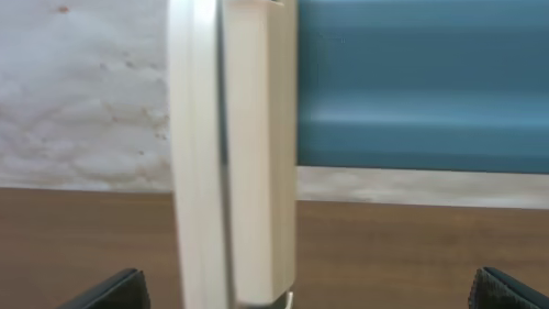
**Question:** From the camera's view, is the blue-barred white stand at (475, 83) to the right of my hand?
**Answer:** yep

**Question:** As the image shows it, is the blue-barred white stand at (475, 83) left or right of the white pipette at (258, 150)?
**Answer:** right

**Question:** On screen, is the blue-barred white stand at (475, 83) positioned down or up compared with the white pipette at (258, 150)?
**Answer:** up

